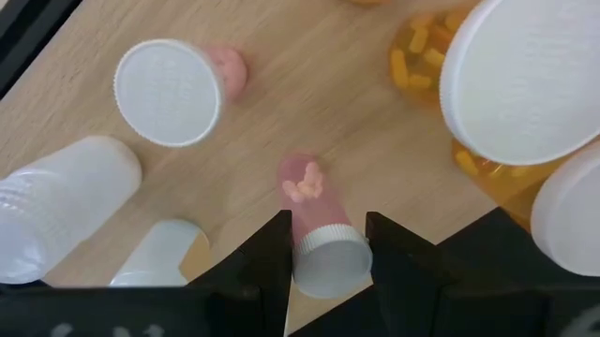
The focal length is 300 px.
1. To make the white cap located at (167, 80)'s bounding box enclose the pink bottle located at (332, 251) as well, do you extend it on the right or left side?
Right
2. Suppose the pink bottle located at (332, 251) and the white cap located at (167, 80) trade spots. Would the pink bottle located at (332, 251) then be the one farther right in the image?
No
